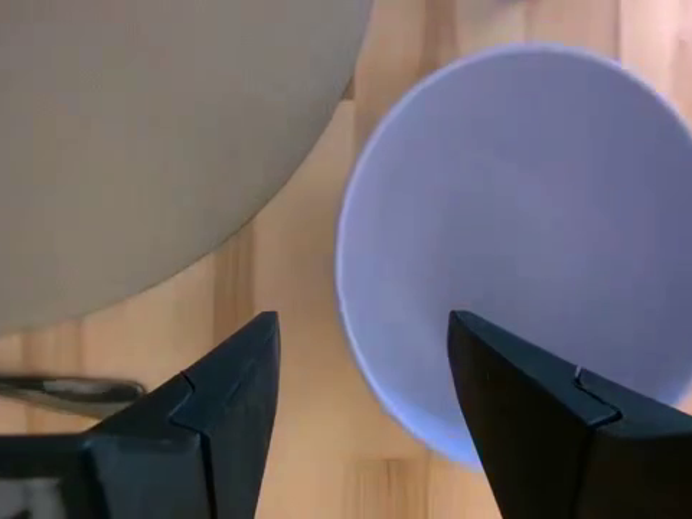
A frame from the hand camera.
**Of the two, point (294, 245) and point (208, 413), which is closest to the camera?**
point (208, 413)

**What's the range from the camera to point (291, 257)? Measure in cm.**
approx. 21.3 centimetres

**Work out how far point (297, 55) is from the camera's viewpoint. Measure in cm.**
approx. 21.1 centimetres

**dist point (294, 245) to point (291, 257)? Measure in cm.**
approx. 0.5 centimetres

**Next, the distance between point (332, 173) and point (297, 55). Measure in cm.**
approx. 5.6 centimetres

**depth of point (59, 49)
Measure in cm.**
approx. 19.0 centimetres

